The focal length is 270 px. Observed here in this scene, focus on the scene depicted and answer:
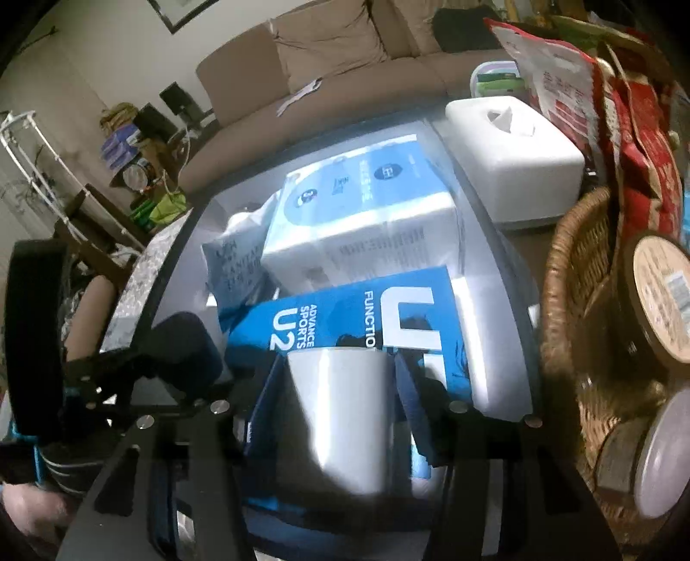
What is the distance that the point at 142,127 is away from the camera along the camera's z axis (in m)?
1.217

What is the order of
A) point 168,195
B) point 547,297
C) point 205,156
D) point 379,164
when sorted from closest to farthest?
point 547,297 < point 379,164 < point 205,156 < point 168,195

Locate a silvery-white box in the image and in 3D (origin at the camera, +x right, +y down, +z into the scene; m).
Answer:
[345,414], at (0.002, 0.049, 0.094)

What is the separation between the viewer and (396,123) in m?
0.231

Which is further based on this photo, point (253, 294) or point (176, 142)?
point (176, 142)

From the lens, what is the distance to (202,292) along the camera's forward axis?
0.272 metres

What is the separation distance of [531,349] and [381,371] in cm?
6.5

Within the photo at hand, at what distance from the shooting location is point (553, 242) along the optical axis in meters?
0.137

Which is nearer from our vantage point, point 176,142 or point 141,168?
point 176,142

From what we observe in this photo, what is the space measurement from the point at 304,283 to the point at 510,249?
0.670 ft

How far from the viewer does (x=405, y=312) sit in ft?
0.547

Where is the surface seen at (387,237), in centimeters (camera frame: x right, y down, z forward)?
(3.5, -3.6, 19.0)

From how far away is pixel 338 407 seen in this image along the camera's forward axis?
9.5cm

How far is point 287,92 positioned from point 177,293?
132.5 centimetres

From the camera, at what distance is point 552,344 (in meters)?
0.105

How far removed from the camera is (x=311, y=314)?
19.4 centimetres

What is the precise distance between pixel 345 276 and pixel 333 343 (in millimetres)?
70

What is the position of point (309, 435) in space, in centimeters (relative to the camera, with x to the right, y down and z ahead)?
(-1.2, 5.8, 9.1)
